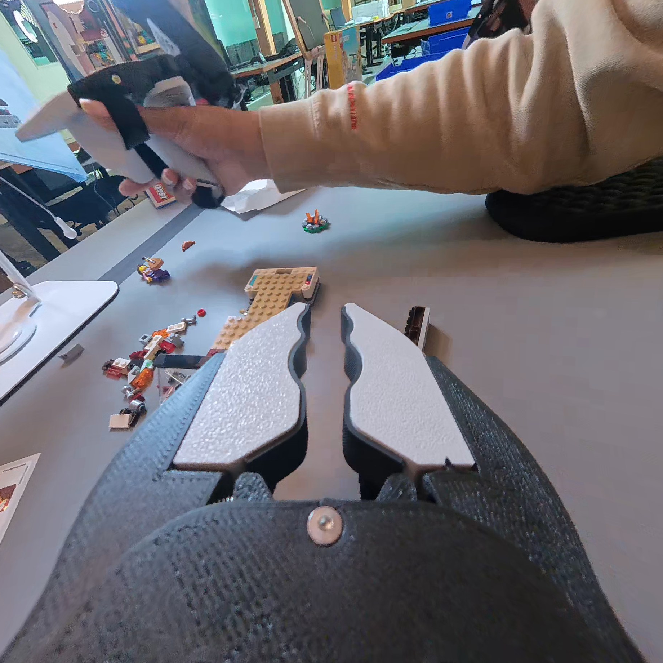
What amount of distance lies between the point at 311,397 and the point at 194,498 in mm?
146

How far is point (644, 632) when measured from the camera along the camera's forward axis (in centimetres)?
11.1

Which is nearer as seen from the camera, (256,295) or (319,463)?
(319,463)

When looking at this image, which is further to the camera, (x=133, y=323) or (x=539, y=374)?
(x=133, y=323)

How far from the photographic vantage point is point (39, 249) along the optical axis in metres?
1.507

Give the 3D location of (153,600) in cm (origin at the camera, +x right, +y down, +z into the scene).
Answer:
(-2.6, 3.8, 4.2)

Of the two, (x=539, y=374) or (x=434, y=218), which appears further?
(x=434, y=218)

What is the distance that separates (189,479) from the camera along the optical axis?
0.199 ft

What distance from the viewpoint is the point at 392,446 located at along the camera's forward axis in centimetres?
6.8

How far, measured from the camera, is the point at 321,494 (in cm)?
16.1

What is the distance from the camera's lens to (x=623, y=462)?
148 mm

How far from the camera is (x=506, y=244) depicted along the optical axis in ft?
0.910

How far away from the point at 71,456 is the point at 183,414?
0.204 meters

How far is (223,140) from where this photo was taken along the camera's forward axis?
0.265 metres

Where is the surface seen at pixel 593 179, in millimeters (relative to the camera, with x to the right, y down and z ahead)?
(240, -140, 268)

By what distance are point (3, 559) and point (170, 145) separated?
0.325 metres

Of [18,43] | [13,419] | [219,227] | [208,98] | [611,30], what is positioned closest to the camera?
[611,30]

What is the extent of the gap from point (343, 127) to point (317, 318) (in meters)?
0.174

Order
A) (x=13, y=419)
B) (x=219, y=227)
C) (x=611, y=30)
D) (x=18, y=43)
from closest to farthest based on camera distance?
(x=611, y=30) < (x=13, y=419) < (x=219, y=227) < (x=18, y=43)

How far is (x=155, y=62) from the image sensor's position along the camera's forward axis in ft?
0.776

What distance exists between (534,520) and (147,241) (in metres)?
0.516

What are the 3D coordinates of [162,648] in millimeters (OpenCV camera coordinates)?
(-22, 41, 38)

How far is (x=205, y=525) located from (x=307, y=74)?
4.122 feet
